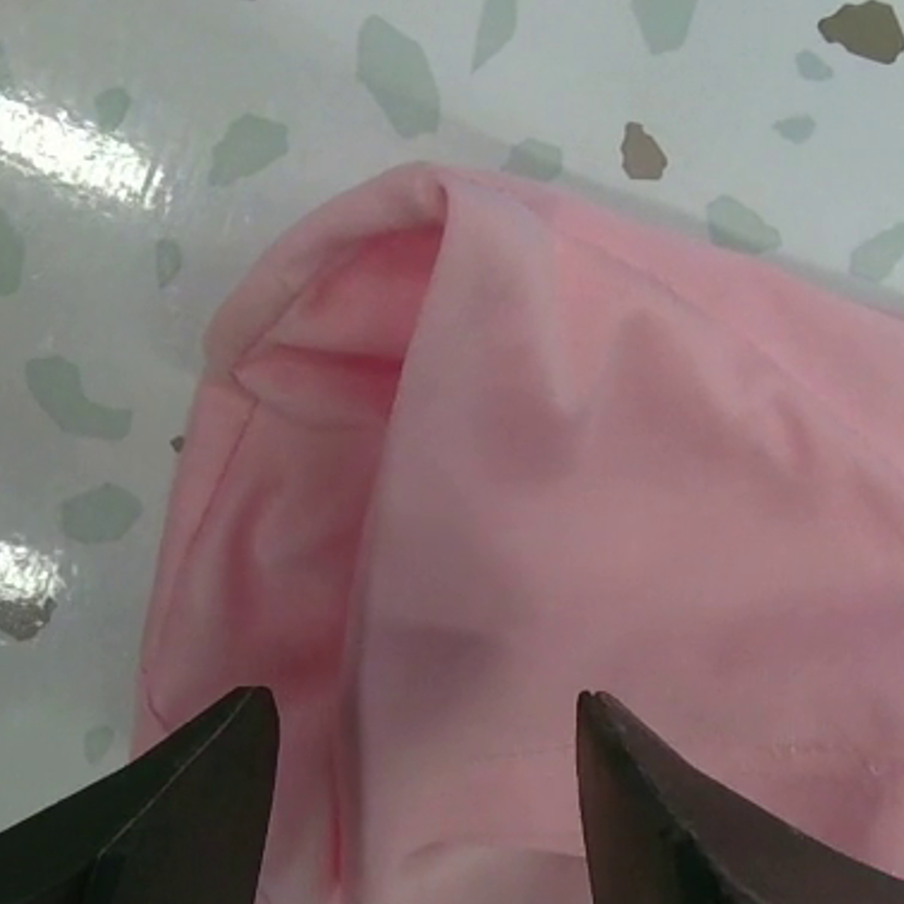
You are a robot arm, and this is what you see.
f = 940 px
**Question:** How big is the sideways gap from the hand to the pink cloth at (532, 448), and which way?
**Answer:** right by 1.8 centimeters

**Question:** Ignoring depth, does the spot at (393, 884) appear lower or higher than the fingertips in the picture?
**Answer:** lower

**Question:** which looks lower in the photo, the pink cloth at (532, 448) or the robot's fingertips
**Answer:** the robot's fingertips

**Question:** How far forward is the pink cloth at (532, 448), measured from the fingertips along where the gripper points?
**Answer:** about 4.0 centimeters

